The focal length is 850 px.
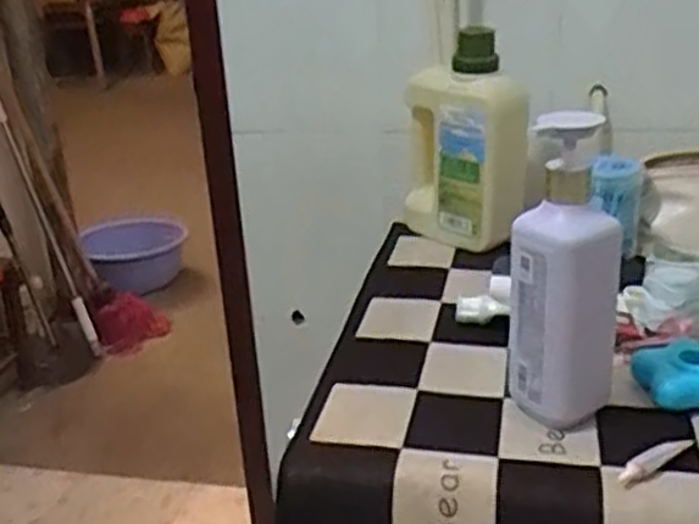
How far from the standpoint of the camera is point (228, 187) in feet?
4.32

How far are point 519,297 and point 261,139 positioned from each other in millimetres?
659

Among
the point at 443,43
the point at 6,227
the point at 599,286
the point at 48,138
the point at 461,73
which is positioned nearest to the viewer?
the point at 599,286

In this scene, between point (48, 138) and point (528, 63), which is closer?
point (528, 63)

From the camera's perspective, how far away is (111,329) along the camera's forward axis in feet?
8.92

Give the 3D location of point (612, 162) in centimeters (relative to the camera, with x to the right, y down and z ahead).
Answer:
(30.8, -11.6, 100.1)

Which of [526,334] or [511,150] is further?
[511,150]

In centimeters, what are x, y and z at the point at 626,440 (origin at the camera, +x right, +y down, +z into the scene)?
(23.0, 14.8, 71.1)

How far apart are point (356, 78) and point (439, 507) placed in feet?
2.41

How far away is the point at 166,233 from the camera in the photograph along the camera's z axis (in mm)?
2782

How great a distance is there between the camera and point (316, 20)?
46.64 inches

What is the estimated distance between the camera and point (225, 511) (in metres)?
1.82

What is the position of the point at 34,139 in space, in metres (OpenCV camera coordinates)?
(-0.808, -0.315, 2.188)

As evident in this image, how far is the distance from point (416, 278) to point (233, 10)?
0.46 m

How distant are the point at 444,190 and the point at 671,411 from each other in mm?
442

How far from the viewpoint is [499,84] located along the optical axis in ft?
3.25

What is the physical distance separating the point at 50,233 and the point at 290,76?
1.53m

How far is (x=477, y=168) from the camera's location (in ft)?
3.42

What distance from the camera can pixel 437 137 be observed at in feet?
3.45

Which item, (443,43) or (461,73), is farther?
(443,43)

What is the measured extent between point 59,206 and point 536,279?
2010mm

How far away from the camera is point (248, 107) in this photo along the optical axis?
1.25 meters

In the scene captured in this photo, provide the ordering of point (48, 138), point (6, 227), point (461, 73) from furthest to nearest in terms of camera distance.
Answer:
point (6, 227), point (48, 138), point (461, 73)
